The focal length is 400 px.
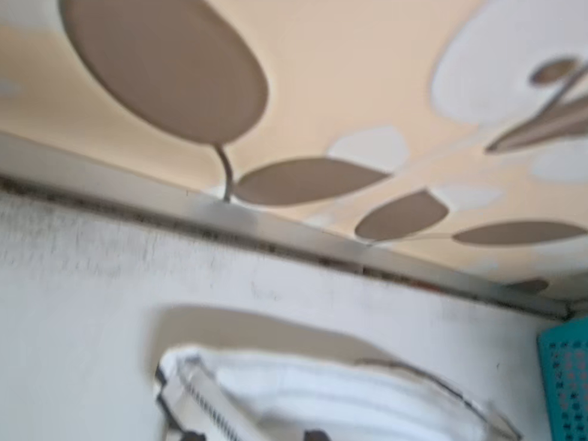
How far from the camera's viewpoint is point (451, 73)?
17.4 centimetres

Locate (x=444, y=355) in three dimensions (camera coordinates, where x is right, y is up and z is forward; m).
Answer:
(0.139, -0.120, 0.391)

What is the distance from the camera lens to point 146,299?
0.21 m

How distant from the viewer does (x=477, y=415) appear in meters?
0.40

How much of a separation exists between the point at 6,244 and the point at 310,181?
6.75 inches

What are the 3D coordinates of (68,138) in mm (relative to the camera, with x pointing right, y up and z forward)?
(-121, 41, 203)

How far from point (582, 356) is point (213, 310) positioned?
0.46 meters

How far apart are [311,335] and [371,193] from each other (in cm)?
10.2

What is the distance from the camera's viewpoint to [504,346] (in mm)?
478

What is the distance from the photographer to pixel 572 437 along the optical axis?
48.2 centimetres

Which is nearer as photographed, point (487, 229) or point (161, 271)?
point (161, 271)

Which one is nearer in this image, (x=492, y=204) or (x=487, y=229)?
(x=492, y=204)

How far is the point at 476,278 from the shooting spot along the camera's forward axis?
1.653ft

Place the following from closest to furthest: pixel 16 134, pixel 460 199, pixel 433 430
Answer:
pixel 16 134
pixel 460 199
pixel 433 430

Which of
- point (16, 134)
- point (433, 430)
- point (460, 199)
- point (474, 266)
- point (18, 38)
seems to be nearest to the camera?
point (18, 38)

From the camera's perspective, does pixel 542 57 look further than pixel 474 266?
No

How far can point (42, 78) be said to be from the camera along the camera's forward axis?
0.16 m

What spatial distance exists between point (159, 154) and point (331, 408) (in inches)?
7.71

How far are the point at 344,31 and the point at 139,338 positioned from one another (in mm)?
166

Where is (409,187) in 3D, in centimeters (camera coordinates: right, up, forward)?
(7.5, 2.0, 27.6)

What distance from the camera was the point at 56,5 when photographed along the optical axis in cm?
13.0

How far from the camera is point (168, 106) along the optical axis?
0.18 meters

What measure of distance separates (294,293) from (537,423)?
383 mm
